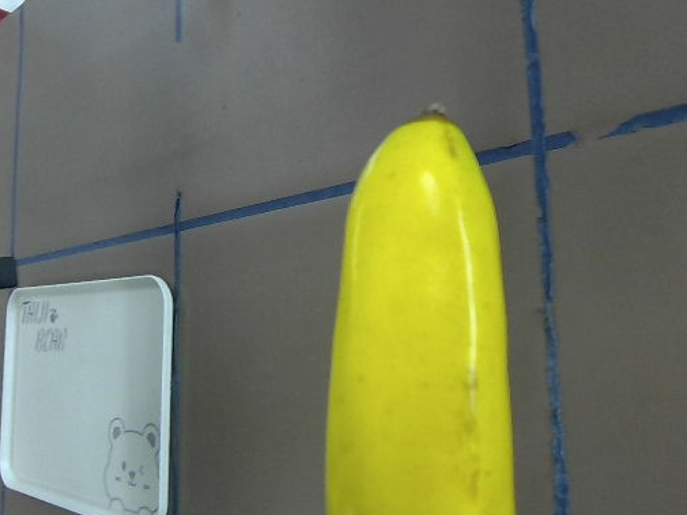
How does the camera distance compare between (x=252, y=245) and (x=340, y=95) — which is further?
(x=252, y=245)

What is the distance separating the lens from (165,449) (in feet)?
2.113

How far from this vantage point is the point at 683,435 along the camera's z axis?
340 millimetres

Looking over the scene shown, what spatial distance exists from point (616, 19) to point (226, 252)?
39.1 centimetres

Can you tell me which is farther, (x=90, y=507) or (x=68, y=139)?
(x=68, y=139)

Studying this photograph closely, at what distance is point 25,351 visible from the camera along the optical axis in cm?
87.5

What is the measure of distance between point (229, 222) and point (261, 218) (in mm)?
47

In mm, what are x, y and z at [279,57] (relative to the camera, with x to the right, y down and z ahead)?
(-59, -186, 590)

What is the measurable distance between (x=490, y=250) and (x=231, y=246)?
1.614ft

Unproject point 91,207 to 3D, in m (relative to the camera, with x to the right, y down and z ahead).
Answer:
(-0.312, -0.062, 0.795)

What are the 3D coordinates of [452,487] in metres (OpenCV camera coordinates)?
(0.021, 0.044, 0.120)

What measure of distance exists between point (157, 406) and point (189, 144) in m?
0.277

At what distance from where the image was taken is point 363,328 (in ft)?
0.442

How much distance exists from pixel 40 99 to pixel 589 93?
79.7 cm

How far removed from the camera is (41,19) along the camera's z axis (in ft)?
3.088

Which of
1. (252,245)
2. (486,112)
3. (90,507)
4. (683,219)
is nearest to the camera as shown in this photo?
(683,219)

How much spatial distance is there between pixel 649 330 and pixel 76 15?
827 millimetres

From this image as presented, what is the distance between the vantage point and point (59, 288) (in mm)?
820

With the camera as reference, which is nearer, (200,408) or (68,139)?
(200,408)

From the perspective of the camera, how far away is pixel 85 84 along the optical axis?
0.833 meters

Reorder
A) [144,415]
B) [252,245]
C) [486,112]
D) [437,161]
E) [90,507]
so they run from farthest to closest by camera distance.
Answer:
[90,507] > [144,415] > [252,245] > [486,112] > [437,161]

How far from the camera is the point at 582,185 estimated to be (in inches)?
15.41

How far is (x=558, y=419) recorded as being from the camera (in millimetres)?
387
